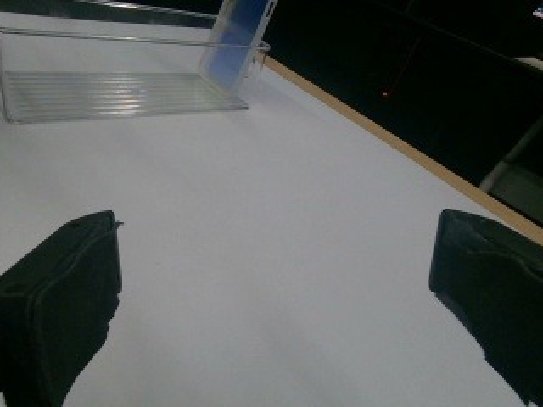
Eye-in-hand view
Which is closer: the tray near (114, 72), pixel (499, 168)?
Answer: tray near (114, 72)
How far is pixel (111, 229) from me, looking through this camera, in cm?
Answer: 7.2
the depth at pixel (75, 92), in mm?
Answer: 342
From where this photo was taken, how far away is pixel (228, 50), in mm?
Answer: 419
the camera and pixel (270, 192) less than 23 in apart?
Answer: yes
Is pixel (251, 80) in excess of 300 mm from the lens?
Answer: yes
